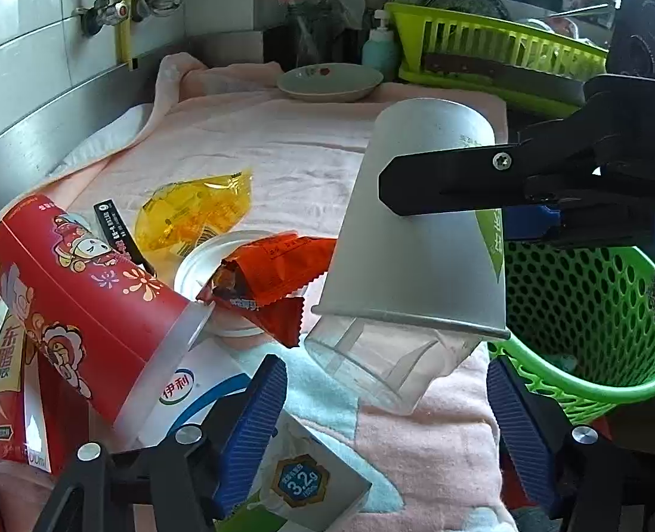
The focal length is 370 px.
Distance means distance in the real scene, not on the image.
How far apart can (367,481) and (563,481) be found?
0.274ft

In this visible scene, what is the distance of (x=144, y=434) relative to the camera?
0.14 meters

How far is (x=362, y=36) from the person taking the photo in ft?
2.05

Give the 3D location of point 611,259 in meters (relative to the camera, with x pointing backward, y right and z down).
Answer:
(-0.363, 0.355, -0.008)

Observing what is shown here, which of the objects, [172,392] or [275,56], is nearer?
[172,392]

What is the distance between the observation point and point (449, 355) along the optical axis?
107 millimetres

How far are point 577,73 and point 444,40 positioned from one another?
0.23m

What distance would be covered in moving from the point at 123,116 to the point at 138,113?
3.1cm

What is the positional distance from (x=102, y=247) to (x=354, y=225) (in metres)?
0.12

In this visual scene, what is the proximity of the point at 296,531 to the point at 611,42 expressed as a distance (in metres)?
0.26

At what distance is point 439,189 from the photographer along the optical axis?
0.10 meters

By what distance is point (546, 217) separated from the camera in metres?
0.14

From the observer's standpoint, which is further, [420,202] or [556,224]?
[556,224]

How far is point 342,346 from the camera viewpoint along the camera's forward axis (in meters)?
0.12

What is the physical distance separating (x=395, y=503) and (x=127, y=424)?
0.13 m

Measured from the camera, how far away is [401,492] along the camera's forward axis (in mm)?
152

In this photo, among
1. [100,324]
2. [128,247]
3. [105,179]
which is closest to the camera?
[100,324]

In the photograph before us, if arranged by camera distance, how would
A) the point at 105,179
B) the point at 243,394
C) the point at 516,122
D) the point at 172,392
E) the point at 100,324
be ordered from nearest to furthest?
the point at 243,394
the point at 100,324
the point at 172,392
the point at 105,179
the point at 516,122

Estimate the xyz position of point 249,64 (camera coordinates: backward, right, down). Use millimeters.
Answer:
(-600, -158, -370)

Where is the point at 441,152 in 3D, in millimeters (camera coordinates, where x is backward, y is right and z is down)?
(-98, 32, -32)

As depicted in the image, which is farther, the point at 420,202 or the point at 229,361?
the point at 229,361

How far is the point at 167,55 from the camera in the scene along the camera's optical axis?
538mm

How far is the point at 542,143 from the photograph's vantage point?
2.92 inches
